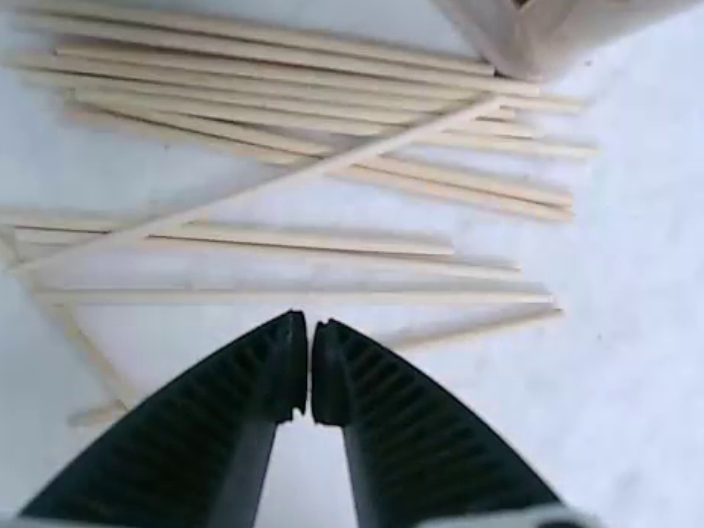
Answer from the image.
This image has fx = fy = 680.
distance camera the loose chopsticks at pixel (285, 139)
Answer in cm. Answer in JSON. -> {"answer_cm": 25.2}
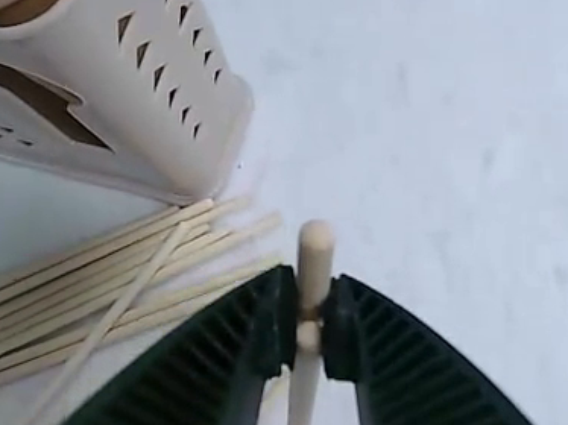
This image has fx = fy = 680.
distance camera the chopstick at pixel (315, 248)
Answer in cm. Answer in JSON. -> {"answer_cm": 13.4}
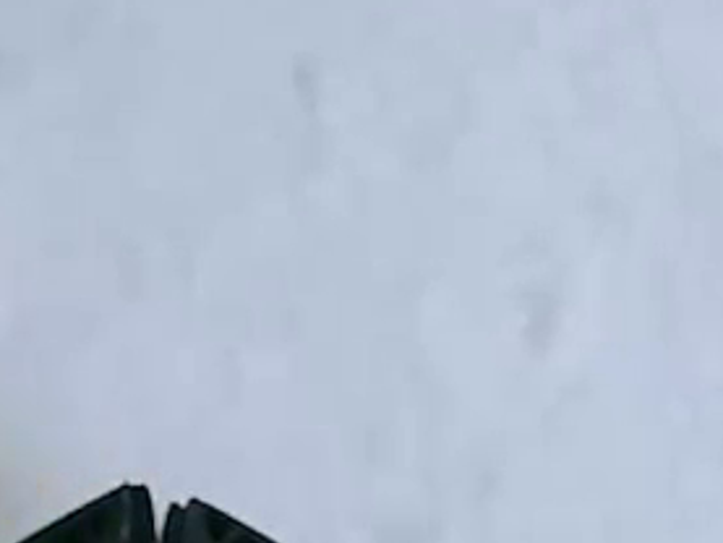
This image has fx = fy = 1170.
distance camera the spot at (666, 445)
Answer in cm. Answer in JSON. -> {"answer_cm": 20.8}
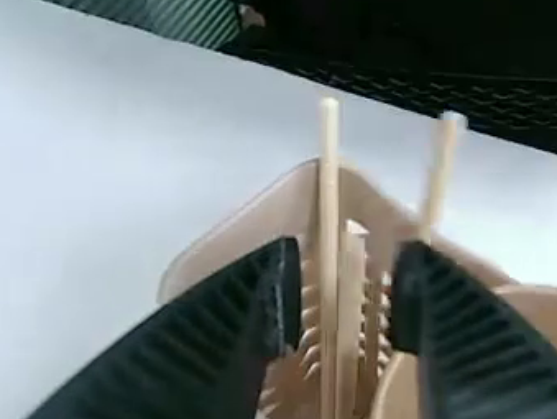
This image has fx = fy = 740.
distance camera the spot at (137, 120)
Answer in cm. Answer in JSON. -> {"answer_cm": 45.7}
